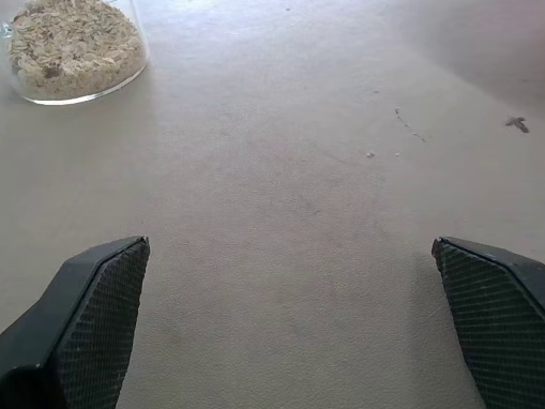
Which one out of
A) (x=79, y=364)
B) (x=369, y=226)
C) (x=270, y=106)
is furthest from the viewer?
(x=270, y=106)

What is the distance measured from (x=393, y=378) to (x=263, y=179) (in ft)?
0.228

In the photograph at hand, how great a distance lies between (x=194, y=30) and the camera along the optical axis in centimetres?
21.6

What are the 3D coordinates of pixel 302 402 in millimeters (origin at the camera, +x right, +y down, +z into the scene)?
(6, 41, 87)

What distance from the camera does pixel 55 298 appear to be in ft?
0.212

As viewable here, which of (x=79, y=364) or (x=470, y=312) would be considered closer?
(x=79, y=364)

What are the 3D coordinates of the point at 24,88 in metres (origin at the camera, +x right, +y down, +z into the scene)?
(-0.105, -0.050, 0.177)

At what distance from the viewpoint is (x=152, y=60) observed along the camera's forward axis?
0.654 feet

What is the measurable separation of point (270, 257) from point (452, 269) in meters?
0.044

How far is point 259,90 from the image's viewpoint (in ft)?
0.563

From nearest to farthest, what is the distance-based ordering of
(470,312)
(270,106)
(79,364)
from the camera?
1. (79,364)
2. (470,312)
3. (270,106)

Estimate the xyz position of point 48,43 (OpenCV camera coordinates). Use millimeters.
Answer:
(-92, -67, 173)

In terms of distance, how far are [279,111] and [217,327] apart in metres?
0.089

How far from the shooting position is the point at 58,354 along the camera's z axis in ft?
0.183

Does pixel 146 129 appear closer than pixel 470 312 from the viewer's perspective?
No

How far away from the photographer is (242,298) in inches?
4.15

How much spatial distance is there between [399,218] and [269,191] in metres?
0.039

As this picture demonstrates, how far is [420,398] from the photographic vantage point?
0.284 ft

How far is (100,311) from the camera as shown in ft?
0.229

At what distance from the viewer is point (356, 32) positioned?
0.652ft

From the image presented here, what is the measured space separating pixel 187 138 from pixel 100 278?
9.0 centimetres

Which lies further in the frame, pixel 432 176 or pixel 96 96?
pixel 96 96

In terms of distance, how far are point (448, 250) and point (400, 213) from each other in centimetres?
3.0
